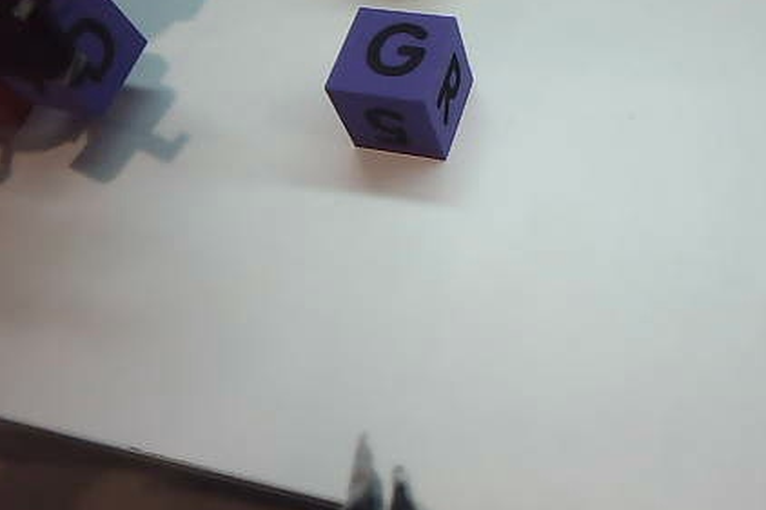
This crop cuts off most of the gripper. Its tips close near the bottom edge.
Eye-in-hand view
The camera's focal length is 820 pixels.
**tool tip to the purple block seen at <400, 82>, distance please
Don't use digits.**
Twenty-nine centimetres

